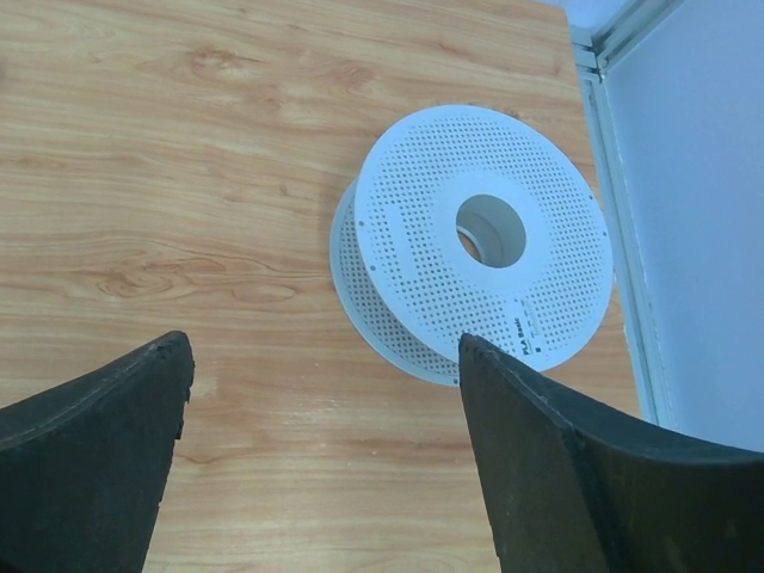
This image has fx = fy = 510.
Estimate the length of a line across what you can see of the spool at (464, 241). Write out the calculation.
Actual size ~ 20.6 cm
Opposite edges: (330, 264), (604, 219)
Size in the image = sqrt((604 - 330)**2 + (264 - 219)**2) = 278 px
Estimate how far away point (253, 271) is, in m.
0.363
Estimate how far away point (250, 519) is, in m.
0.315
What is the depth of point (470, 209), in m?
0.377
